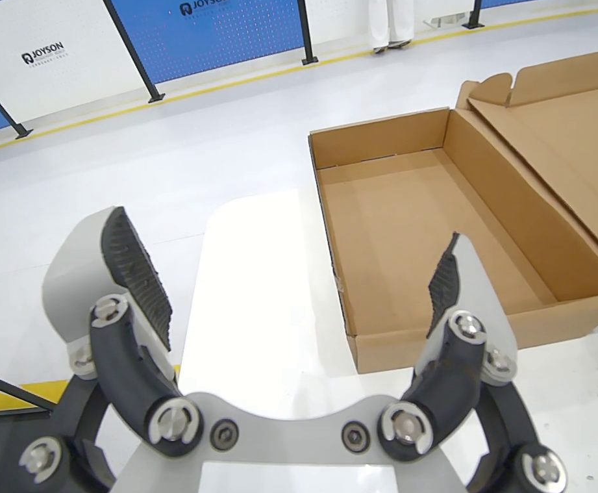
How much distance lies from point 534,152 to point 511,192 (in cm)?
6.1

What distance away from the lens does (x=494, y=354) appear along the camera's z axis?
0.284 feet

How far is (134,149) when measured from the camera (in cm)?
205.2

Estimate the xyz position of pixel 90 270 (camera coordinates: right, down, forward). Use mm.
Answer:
(-59, 7, 85)

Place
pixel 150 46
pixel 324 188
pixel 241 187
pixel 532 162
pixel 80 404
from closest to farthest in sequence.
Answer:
pixel 80 404, pixel 532 162, pixel 324 188, pixel 241 187, pixel 150 46

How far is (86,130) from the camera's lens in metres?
2.408

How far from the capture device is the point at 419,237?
376 mm

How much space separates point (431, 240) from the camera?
14.61 inches

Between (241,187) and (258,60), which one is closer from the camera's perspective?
(241,187)

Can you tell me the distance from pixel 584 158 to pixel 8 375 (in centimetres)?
172.1

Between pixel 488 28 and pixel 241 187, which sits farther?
pixel 488 28

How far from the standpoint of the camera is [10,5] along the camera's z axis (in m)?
1.929

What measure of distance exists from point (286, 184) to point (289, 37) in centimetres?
165.1

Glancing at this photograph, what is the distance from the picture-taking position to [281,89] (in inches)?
89.37

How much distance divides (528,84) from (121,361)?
1.897ft

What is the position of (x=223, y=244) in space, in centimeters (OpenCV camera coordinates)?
(-10.0, -0.3, 41.2)

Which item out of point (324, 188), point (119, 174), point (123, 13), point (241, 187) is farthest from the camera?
point (123, 13)

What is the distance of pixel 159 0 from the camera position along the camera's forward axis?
6.812 feet

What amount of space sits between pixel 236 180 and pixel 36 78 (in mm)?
2283

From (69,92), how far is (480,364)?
345.5cm

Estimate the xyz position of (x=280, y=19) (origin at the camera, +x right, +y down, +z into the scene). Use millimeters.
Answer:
(-143, -1821, 2300)

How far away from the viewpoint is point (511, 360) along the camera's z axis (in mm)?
87

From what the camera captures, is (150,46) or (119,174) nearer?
(119,174)
